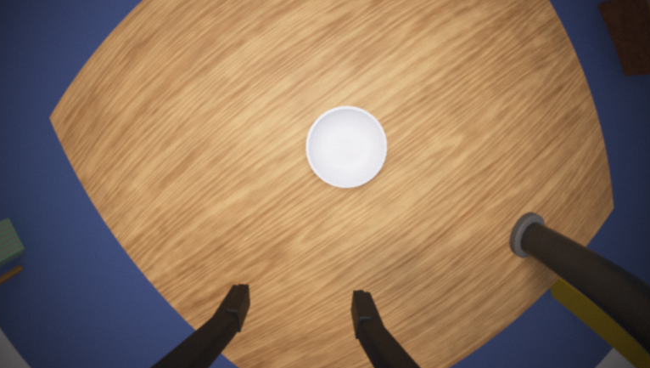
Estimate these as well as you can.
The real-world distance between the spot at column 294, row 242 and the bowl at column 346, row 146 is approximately 16.4 cm.
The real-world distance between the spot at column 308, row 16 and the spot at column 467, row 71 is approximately 26.2 cm.
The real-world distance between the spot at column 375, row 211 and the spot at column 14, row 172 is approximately 212.7 cm.
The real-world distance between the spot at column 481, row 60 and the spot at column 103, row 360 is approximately 256.4 cm.
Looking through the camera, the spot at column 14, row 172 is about 91.1 cm away.
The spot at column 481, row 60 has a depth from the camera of 36.5 cm.
